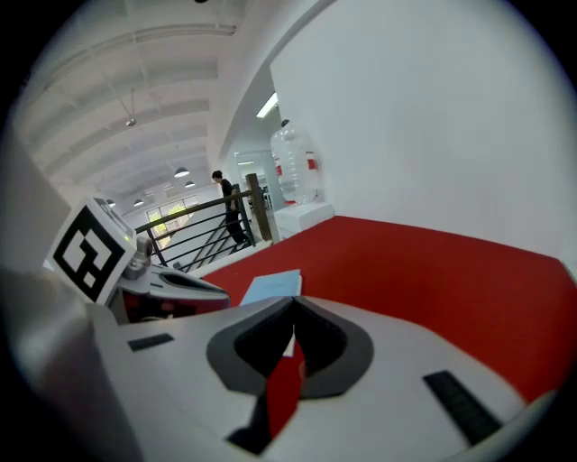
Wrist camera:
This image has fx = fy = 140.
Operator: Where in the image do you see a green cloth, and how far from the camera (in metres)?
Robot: not in view
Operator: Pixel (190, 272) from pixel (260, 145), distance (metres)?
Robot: 4.589
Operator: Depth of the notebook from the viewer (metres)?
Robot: 0.344
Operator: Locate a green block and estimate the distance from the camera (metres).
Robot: not in view
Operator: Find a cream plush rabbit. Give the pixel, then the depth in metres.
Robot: not found
